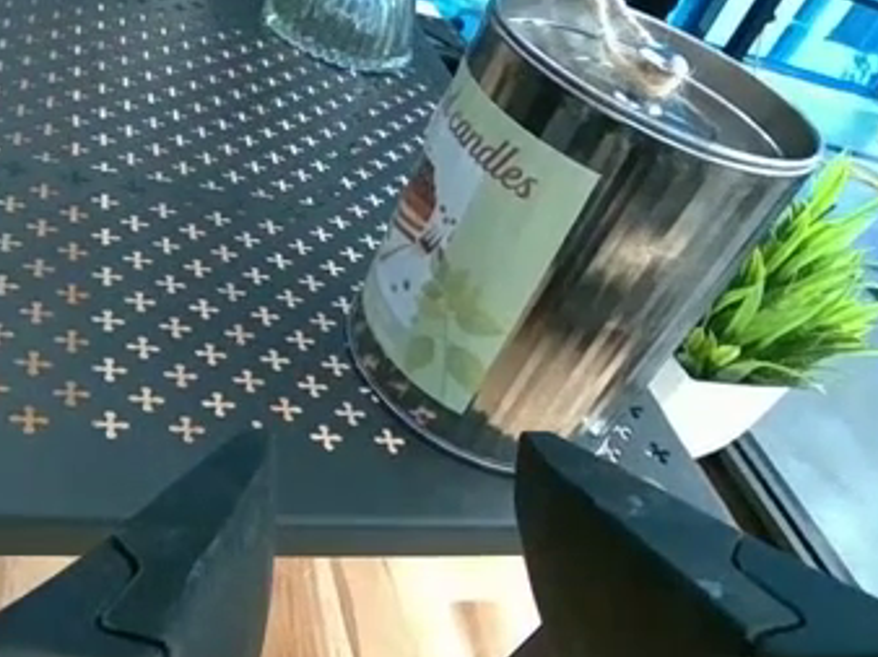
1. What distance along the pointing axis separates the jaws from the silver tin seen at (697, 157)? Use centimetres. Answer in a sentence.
The fingertips would come level with the silver tin seen at (697, 157) after a forward move of 5.5 centimetres.
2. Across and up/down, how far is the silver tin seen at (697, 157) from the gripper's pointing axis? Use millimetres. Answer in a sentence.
To center the silver tin seen at (697, 157) on the tool axis, the gripper moves 55 millimetres right and 30 millimetres up.
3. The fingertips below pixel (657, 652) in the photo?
No.
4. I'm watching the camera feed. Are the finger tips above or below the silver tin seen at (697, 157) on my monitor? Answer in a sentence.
In the frame, the finger tips are below the silver tin seen at (697, 157).
